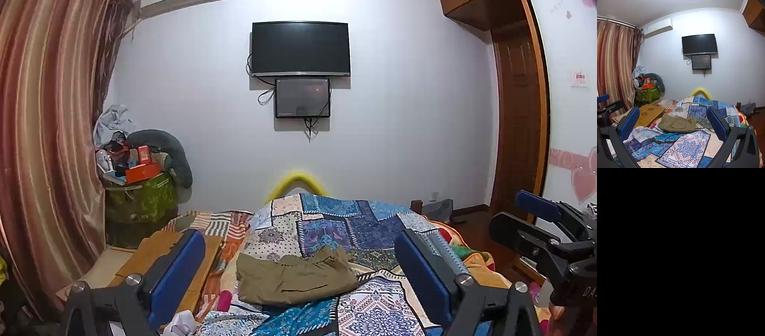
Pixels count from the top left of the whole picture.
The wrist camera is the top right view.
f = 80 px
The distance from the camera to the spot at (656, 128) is 0.547 m.
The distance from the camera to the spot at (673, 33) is 1.677 m.
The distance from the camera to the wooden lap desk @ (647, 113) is 0.834 m.
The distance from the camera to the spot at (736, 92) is 1.455 m.
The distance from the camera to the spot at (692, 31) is 1.527 m.
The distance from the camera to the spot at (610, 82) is 1.141 m.
